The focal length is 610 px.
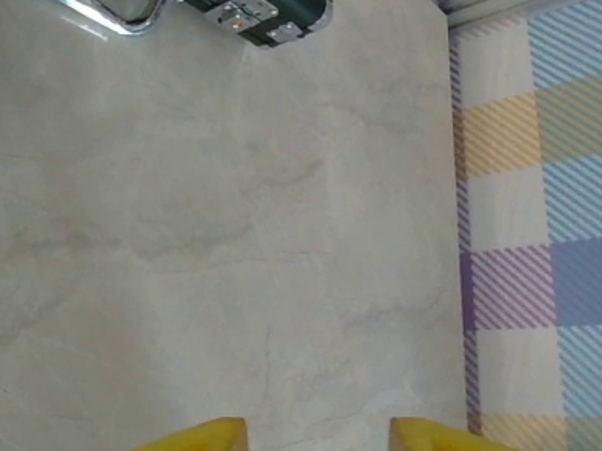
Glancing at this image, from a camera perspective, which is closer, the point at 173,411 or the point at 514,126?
the point at 173,411

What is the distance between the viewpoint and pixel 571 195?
0.635 meters

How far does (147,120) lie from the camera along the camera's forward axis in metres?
0.340

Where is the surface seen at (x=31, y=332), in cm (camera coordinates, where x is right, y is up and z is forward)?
(-12.0, -4.7, 27.3)

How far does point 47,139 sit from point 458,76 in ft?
1.857

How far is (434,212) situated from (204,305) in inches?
12.53

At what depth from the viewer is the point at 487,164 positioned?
700mm

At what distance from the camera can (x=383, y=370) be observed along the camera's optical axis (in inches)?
19.35

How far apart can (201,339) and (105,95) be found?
0.143 metres

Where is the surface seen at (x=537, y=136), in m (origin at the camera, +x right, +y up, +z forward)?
(0.261, 0.099, 0.667)

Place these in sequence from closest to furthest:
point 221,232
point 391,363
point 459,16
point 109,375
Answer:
point 109,375 → point 221,232 → point 391,363 → point 459,16

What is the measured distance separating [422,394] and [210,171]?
0.953 ft

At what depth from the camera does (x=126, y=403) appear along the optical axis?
30.5 centimetres

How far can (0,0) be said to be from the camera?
0.282m

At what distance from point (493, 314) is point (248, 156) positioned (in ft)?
1.265

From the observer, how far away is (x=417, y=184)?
0.584 m

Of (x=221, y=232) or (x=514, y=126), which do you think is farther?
(x=514, y=126)

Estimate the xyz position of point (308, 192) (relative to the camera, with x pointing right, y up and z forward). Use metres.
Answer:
(0.006, 0.024, 0.446)

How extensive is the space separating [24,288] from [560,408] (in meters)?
0.528

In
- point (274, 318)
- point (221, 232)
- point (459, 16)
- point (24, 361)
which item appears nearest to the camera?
point (24, 361)

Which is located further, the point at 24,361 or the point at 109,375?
the point at 109,375

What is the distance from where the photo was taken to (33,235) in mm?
280

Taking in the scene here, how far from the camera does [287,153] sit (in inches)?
17.03
